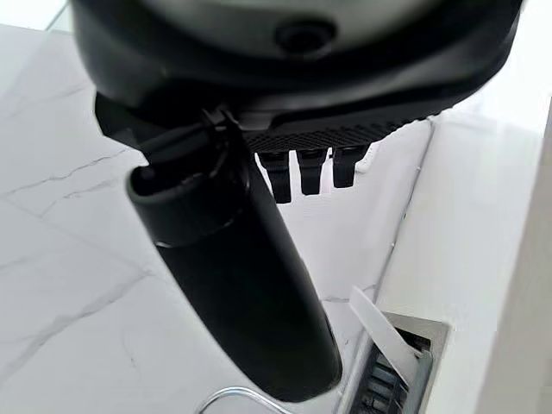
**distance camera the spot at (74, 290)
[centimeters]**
42.3 centimeters.

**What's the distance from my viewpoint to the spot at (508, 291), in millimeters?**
209 millimeters.

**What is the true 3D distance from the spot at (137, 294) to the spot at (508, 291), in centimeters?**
46.2 centimeters.

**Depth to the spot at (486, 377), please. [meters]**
0.190 meters.

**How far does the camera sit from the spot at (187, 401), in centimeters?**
36.0 centimeters.

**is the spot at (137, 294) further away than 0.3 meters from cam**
Yes.

